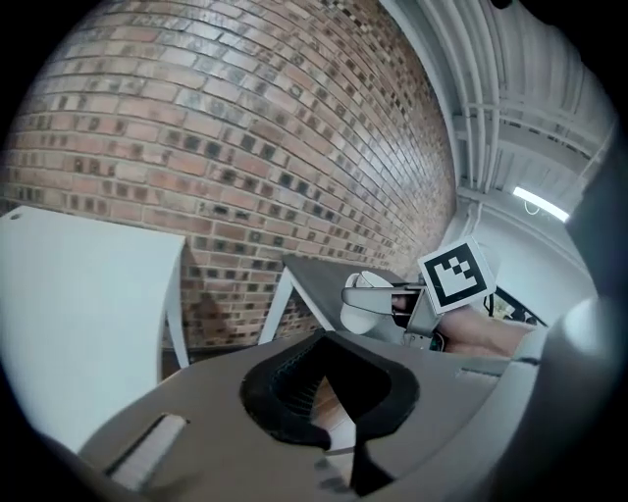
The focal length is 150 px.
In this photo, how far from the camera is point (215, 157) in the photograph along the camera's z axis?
0.347 metres

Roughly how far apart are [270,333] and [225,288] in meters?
0.389

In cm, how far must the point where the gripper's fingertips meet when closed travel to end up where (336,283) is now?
50.1

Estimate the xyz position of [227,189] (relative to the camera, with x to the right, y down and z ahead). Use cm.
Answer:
(-29.2, -20.1, 41.4)

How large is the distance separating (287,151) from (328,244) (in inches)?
18.85

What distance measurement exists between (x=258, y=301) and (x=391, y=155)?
1089 millimetres

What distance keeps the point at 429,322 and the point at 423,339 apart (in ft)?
0.117

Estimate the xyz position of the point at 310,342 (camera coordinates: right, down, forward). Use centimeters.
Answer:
(-0.5, 6.1, 9.1)

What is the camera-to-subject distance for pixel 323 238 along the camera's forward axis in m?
0.742

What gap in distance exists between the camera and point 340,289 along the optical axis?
570mm

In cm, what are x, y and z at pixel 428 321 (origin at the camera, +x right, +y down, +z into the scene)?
(12.1, 7.6, 13.1)

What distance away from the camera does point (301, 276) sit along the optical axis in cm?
53.6

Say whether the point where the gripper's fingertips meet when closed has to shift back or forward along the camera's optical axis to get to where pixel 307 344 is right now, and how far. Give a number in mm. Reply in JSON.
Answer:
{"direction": "back", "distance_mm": 22}

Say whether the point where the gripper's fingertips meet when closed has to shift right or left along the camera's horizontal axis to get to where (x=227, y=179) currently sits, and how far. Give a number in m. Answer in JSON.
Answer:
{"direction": "left", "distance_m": 0.295}

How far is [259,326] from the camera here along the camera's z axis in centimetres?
78.0

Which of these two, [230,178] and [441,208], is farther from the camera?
[441,208]

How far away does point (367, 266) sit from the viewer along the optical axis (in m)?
1.125

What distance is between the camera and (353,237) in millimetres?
872

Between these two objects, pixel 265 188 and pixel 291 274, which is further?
pixel 291 274

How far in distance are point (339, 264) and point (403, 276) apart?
149.9 cm

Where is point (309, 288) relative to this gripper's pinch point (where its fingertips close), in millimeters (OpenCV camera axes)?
(-35, 70, 374)

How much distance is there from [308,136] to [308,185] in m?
0.188

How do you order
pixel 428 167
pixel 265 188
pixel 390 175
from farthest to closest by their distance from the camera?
pixel 428 167, pixel 390 175, pixel 265 188

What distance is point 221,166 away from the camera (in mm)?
370

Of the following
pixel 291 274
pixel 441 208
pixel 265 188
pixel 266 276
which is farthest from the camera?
pixel 441 208

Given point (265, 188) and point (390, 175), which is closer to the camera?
point (265, 188)

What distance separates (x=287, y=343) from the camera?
3.57 inches
